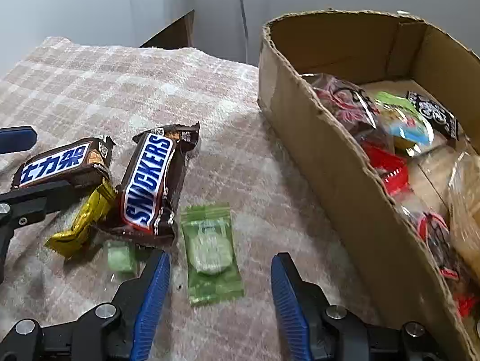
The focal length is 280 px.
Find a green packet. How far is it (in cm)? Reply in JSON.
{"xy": [214, 276], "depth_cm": 12.0}
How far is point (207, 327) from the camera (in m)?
0.11
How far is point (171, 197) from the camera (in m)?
0.13
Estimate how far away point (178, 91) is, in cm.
19.2
